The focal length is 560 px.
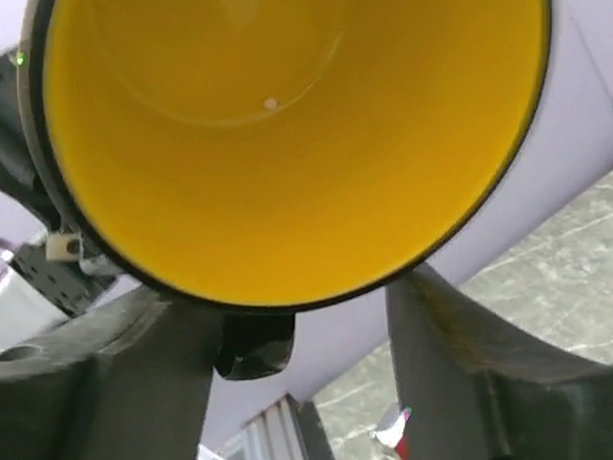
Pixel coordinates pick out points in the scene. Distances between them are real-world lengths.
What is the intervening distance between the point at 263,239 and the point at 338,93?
0.141ft

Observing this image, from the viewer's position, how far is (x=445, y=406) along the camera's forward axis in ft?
0.25

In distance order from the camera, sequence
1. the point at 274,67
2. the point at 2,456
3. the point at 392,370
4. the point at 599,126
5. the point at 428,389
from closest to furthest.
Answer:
the point at 2,456 → the point at 428,389 → the point at 274,67 → the point at 392,370 → the point at 599,126

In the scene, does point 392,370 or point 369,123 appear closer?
point 369,123

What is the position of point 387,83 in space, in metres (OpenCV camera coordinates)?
(0.018, -0.032, 0.121)

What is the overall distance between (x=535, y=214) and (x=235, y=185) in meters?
0.91

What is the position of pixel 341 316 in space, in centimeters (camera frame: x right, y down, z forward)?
(5.7, 13.9, 91.9)

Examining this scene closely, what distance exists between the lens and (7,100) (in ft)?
0.92

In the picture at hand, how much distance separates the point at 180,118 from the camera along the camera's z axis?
132mm

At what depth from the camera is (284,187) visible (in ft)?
0.40

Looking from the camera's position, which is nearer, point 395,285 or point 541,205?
point 395,285

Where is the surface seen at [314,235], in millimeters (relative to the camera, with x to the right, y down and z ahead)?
(2, 1, 113)

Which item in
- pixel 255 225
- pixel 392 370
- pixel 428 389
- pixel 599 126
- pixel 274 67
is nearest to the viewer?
pixel 428 389

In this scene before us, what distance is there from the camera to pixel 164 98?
0.13 m

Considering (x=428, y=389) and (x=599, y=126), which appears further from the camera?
(x=599, y=126)

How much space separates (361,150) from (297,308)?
40mm

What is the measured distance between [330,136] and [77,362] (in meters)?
0.08

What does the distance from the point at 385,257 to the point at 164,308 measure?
0.135ft

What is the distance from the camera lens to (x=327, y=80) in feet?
0.44

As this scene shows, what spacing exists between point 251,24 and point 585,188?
0.93 m

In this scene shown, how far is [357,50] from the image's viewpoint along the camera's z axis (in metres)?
0.13

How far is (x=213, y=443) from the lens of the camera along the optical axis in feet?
3.13

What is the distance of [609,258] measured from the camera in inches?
29.95
